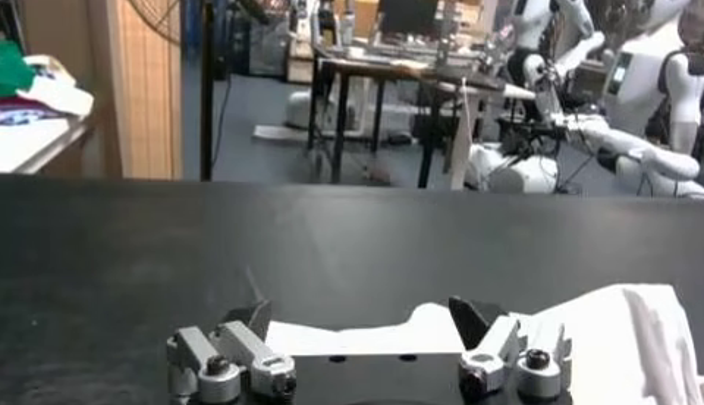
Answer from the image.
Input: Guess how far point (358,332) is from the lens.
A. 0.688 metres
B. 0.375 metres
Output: B. 0.375 metres
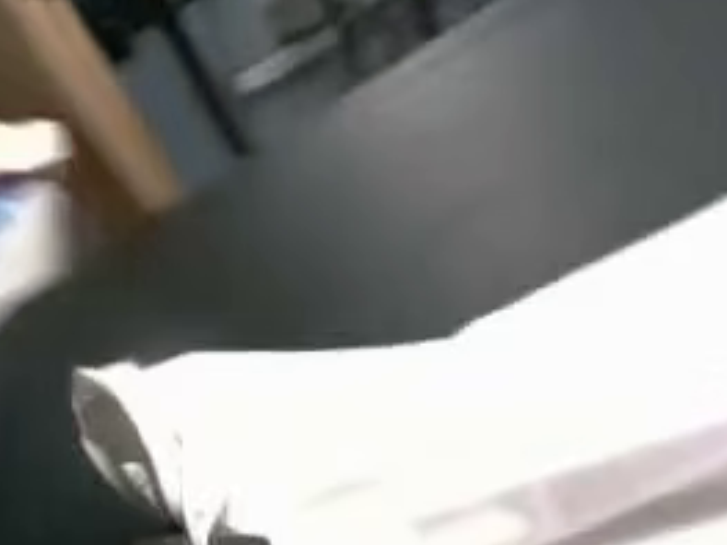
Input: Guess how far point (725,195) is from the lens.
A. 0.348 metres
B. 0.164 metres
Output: A. 0.348 metres
